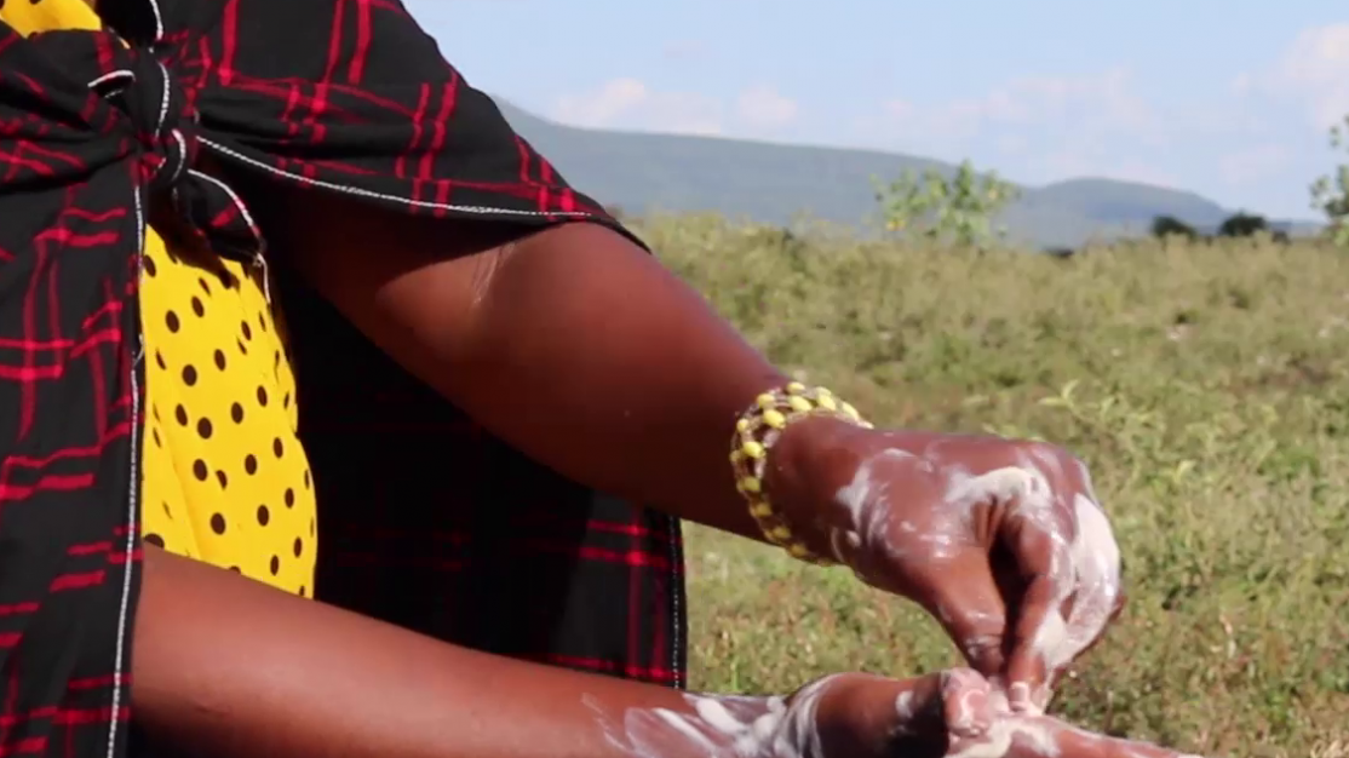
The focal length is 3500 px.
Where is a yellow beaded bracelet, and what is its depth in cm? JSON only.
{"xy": [763, 442], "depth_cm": 130.6}
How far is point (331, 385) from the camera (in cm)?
149.8
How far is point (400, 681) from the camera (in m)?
1.173
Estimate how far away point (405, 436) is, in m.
1.501
